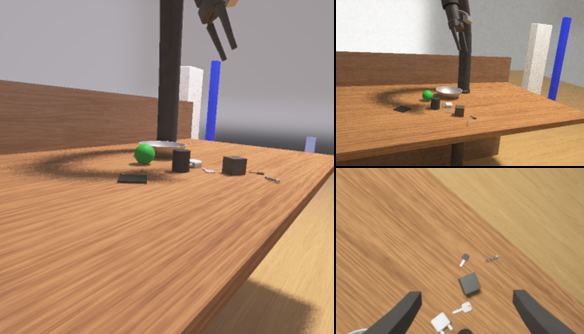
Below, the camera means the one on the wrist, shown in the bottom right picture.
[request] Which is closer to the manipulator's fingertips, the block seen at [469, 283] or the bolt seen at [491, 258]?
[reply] It's the block that's closer.
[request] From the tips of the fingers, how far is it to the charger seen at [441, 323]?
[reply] That's about 28.2 cm.
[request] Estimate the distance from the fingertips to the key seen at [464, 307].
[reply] 29.1 cm from the fingertips.
